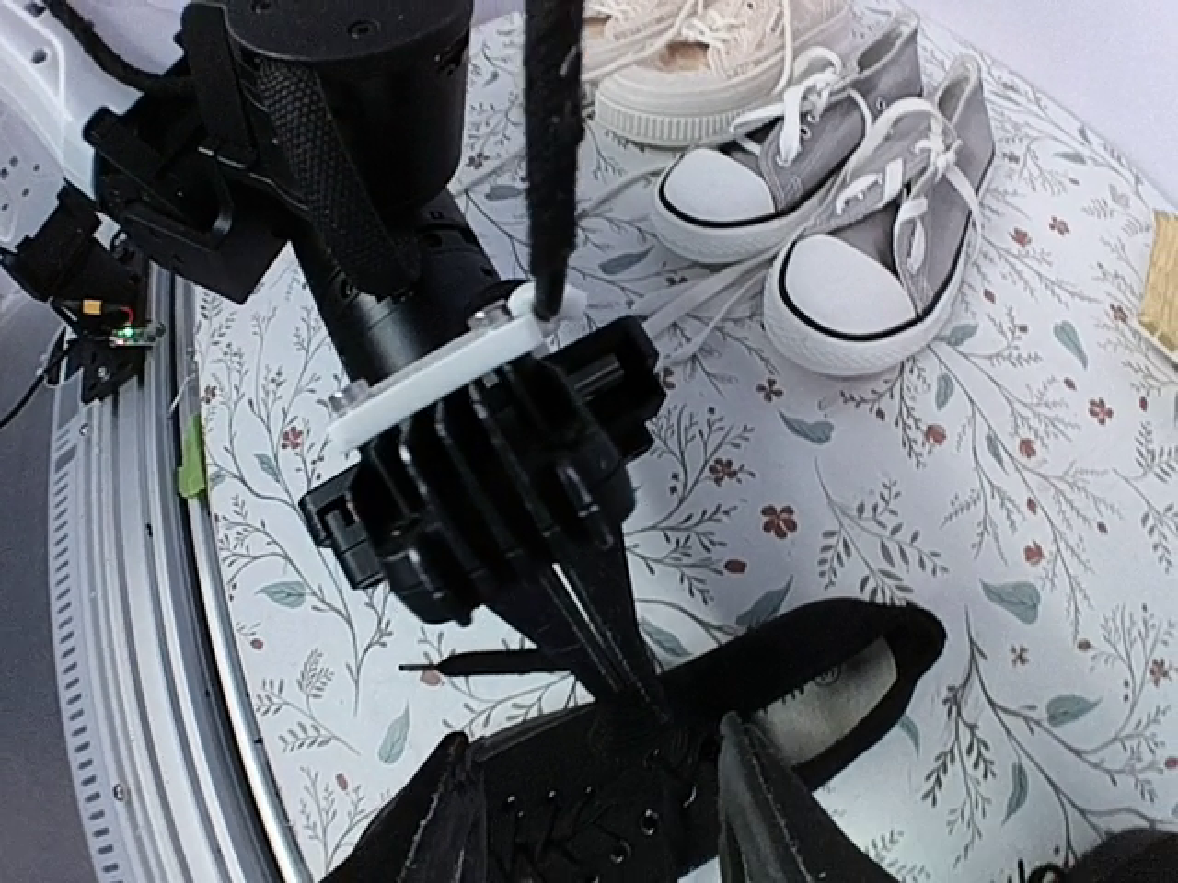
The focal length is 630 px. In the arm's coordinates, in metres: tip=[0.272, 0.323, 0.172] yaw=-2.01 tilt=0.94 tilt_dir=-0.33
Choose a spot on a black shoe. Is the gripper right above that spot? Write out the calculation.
Black shoe: at (599, 791)
Going straight down, the gripper lands at: (662, 748)
Error right in the picture ≈ -0.021 m
Error up in the picture ≈ -0.015 m
Picture right, in the arm's axes = (cos(yaw), sin(yaw)) = (cos(-2.01), sin(-2.01)) = (-0.425, -0.905)
Picture up, in the arm's axes = (-sin(yaw), cos(yaw)) = (0.905, -0.425)
Move = error right · picture right + error up · picture up = -0.021 · (-0.425, -0.905) + (-0.015) · (0.905, -0.425) = (-0.005, 0.025) m
Goal = tip + move = (0.272, 0.323) + (-0.005, 0.025) = (0.267, 0.348) m
Length of the move = √((-0.005)² + 0.025²) = 0.025 m
Lined up (within 0.02 m)? 0.025 ≥ 0.02, so no
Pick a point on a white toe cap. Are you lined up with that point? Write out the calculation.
White toe cap: at (709, 188)
Going straight down, the gripper lands at: (662, 748)
Error right in the picture ≈ 0.047 m
Error up in the picture ≈ 0.269 m
Picture right, in the arm's axes = (cos(yaw), sin(yaw)) = (cos(-2.01), sin(-2.01)) = (-0.425, -0.905)
Picture up, in the arm's axes = (-sin(yaw), cos(yaw)) = (0.905, -0.425)
Move = error right · picture right + error up · picture up = 0.047 · (-0.425, -0.905) + 0.269 · (0.905, -0.425) = (0.223, -0.157) m
Goal = tip + move = (0.272, 0.323) + (0.223, -0.157) = (0.495, 0.166) m
Length of the move = √(0.223² + (-0.157)²) = 0.273 m
Lined up (within 0.02 m)? 0.273 ≥ 0.02, so no
